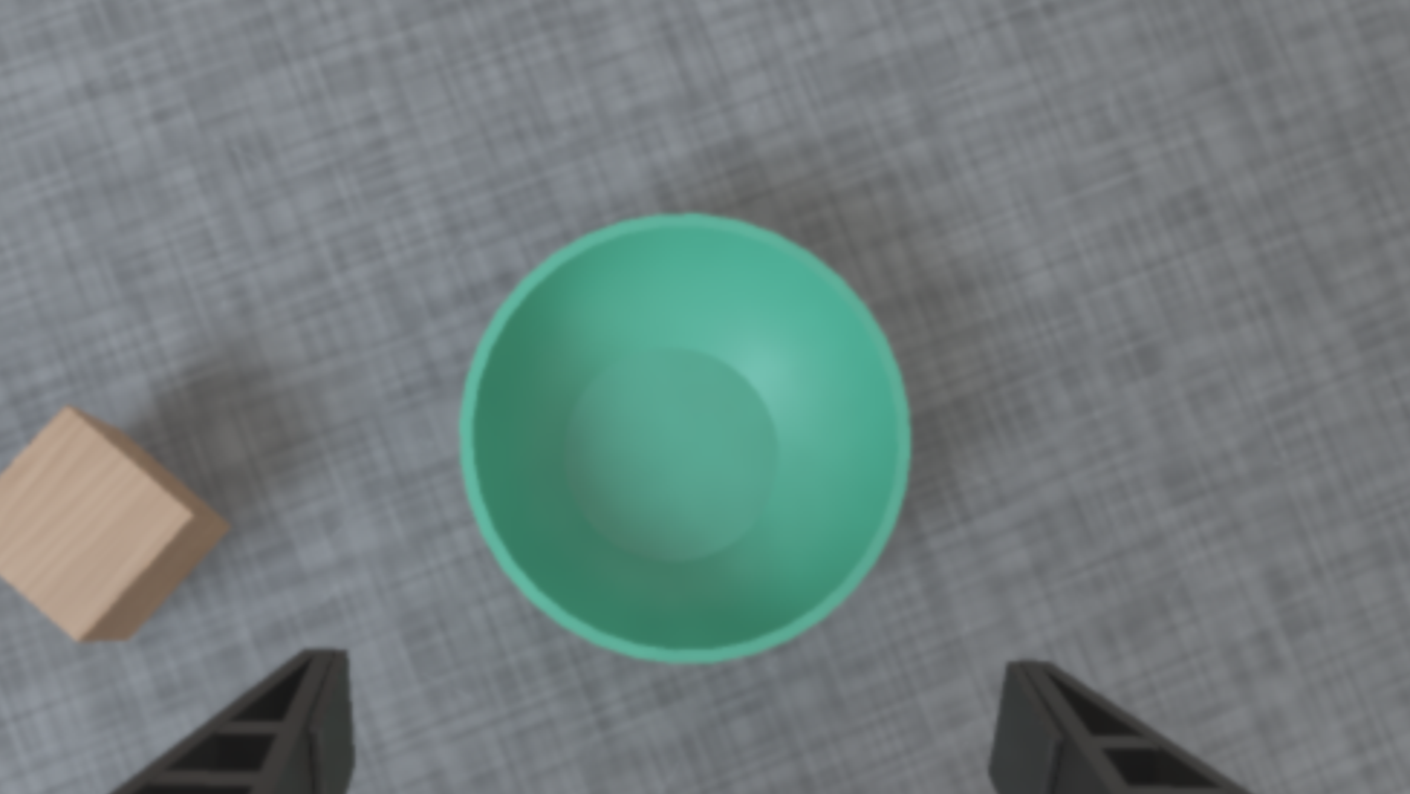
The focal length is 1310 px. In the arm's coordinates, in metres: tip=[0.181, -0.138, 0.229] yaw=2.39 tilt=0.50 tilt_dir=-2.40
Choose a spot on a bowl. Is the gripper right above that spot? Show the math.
Bowl: at (686, 437)
Going straight down, the gripper lands at: (587, 660)
Offset right in the picture: about 0.024 m
Offset up in the picture: about 0.059 m
Picture right, in the arm's axes = (cos(yaw), sin(yaw)) = (cos(2.39), sin(2.39)) = (-0.731, 0.683)
Picture up, in the arm's axes = (-sin(yaw), cos(yaw)) = (-0.683, -0.731)
Move = offset right * picture right + offset up * picture up = 0.024 * (-0.731, 0.683) + 0.059 * (-0.683, -0.731) = (-0.058, -0.027) m
Target = tip + move = (0.181, -0.138) + (-0.058, -0.027) = (0.123, -0.165) m
Distance to move = sqrt((-0.058)^2 + (-0.027)^2) = 0.064 m
Lined up (within 0.02 m)? 0.064 >= 0.02, so no
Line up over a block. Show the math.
Block: at (91, 529)
Going straight down, the gripper lands at: (587, 660)
Offset right in the picture: about -0.117 m
Offset up in the picture: about 0.028 m
Picture right, in the arm's axes = (cos(yaw), sin(yaw)) = (cos(2.39), sin(2.39)) = (-0.731, 0.683)
Picture up, in the arm's axes = (-sin(yaw), cos(yaw)) = (-0.683, -0.731)
Move = offset right * picture right + offset up * picture up = -0.117 * (-0.731, 0.683) + 0.028 * (-0.683, -0.731) = (0.066, -0.100) m
Target = tip + move = (0.181, -0.138) + (0.066, -0.100) = (0.247, -0.238) m
Distance to move = sqrt(0.066^2 + (-0.100)^2) = 0.120 m
Lined up before moving (within 0.02 m)? 0.120 >= 0.02, so no
